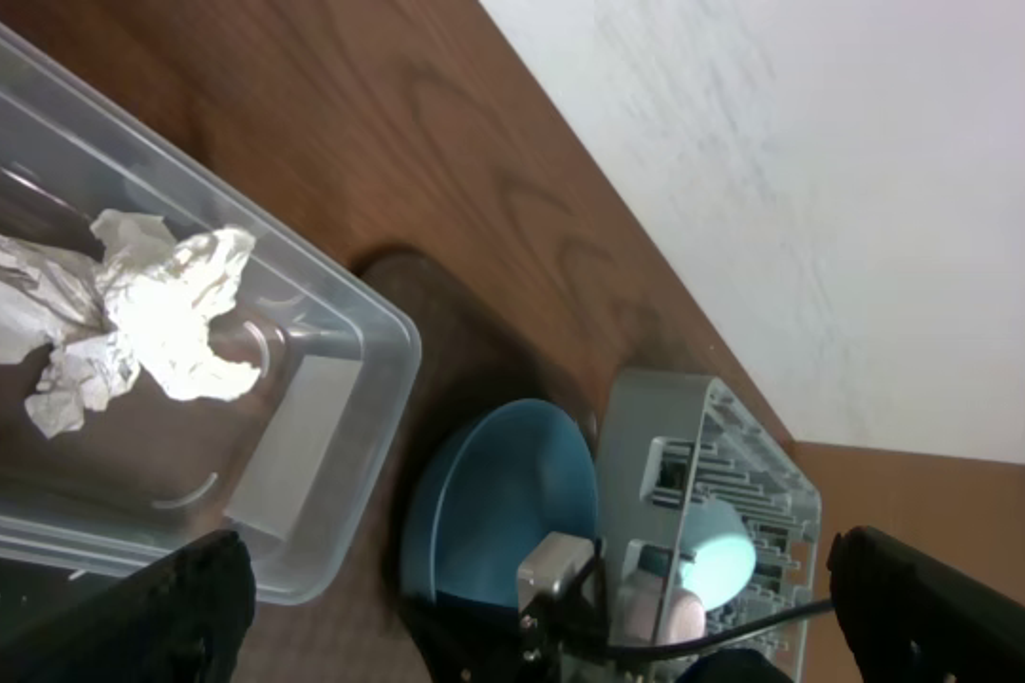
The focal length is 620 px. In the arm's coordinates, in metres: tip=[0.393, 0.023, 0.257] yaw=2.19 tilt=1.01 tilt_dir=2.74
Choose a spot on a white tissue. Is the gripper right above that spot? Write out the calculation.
White tissue: pixel (21, 295)
Where the gripper would land: (22, 419)
Gap right in the picture ≈ -0.010 m
Gap up in the picture ≈ 0.050 m
Picture right, in the arm's axes = (cos(yaw), sin(yaw)) = (cos(2.19), sin(2.19)) = (-0.580, 0.814)
Picture up, in the arm's axes = (-sin(yaw), cos(yaw)) = (-0.814, -0.580)
Move = gap right × picture right + gap up × picture up = -0.010 × (-0.580, 0.814) + 0.050 × (-0.814, -0.580) = (-0.035, -0.037) m
New position = tip + move = (0.393, 0.023) + (-0.035, -0.037) = (0.358, -0.014) m
Distance to move = √((-0.035)² + (-0.037)²) = 0.051 m
Lined up (within 0.02 m)? 0.051 ≥ 0.02, so no
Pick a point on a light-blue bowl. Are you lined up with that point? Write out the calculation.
Light-blue bowl: pixel (505, 490)
Where the gripper would land: (22, 419)
Gap right in the picture ≈ 0.300 m
Gap up in the picture ≈ -0.082 m
Picture right, in the arm's axes = (cos(yaw), sin(yaw)) = (cos(2.19), sin(2.19)) = (-0.580, 0.814)
Picture up, in the arm's axes = (-sin(yaw), cos(yaw)) = (-0.814, -0.580)
Move = gap right × picture right + gap up × picture up = 0.300 × (-0.580, 0.814) + (-0.082) × (-0.814, -0.580) = (-0.107, 0.292) m
New position = tip + move = (0.393, 0.023) + (-0.107, 0.292) = (0.286, 0.315) m
Distance to move = √((-0.107)² + 0.292²) = 0.311 m
Lined up (within 0.02 m)? 0.311 ≥ 0.02, so no
